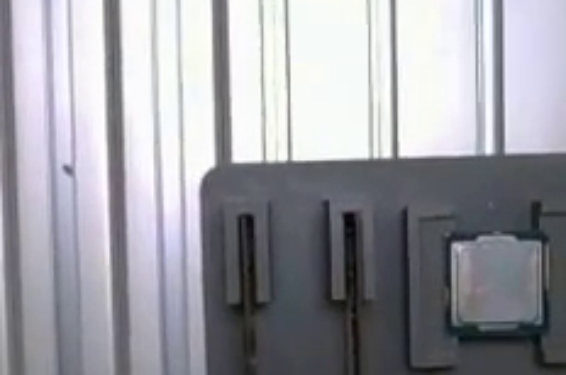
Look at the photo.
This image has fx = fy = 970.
estimated depth of the small silver chip located at (498, 271) ... 337 mm
width of the small silver chip located at (498, 271) ... 34 mm
